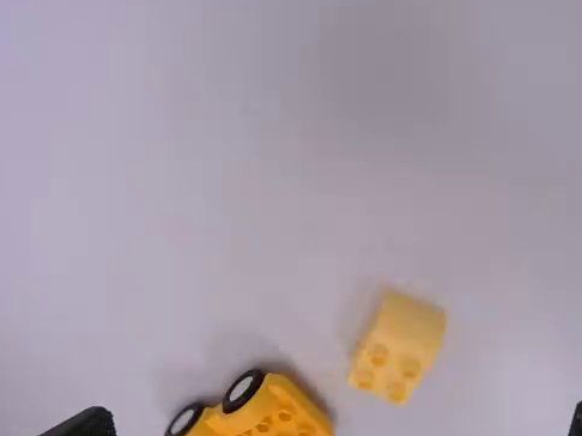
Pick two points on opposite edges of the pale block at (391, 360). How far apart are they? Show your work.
True size ≈ 5.3 cm
Endpoints: (377, 395), (418, 297)
Apparent size = √((418 − 377)² + (395 − 297)²) = 106 px
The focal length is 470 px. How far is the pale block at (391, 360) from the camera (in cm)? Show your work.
Depth = focal length × true size / apparent size = 470 × 5.3 / 106 = 23.5 cm
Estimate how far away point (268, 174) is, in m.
0.21
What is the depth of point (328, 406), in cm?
26.5
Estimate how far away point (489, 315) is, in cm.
22.8
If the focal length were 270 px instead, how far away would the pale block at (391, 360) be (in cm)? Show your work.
Depth = focal length × true size / apparent size = 270 × 5.3 / 106 = 13.5 cm
